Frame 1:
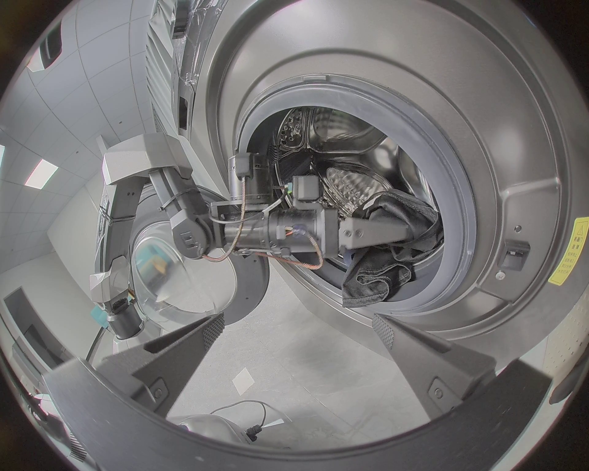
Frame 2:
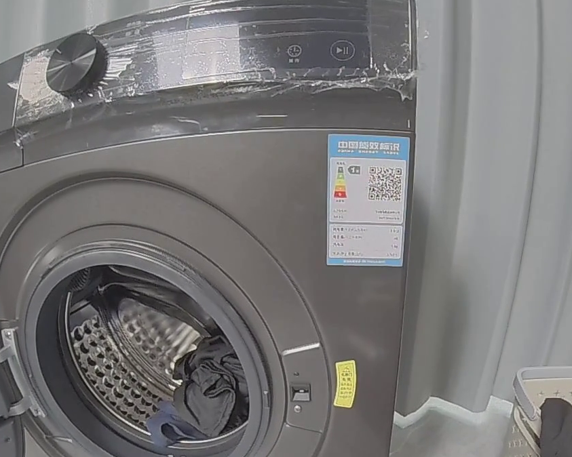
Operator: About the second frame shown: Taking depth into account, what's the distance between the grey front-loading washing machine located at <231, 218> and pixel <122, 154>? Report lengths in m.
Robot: 0.119 meters.
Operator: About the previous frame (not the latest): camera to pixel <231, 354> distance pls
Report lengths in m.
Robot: 0.613 meters.
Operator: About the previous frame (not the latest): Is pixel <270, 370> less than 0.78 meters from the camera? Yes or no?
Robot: Yes.
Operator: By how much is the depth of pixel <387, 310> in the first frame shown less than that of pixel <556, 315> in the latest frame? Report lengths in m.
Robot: 0.599 meters.
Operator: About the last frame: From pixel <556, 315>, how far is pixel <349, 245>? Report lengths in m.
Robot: 0.887 meters.
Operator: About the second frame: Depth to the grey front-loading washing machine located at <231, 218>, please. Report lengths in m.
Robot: 0.324 meters.
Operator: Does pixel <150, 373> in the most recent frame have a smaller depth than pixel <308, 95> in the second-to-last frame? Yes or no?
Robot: No.
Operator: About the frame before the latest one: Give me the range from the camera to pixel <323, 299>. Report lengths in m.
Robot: 0.369 meters.
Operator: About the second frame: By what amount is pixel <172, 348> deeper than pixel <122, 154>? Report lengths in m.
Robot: 0.338 meters.
